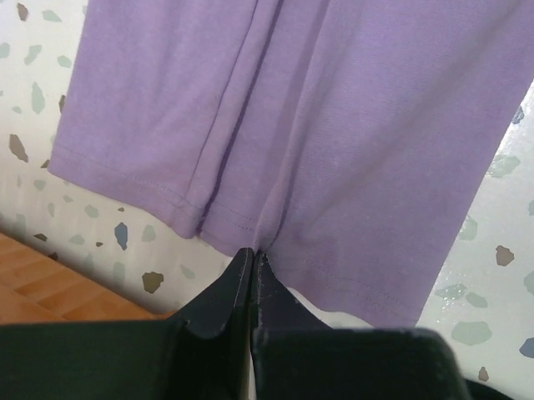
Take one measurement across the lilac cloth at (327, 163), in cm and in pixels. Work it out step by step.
Actual size: about 26.7 cm
Edge pixels: (50, 163), (488, 163)
Apparent size = 488 - 50 = 438 px
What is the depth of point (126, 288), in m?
0.234
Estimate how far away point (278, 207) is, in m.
0.188
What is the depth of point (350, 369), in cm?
3.0
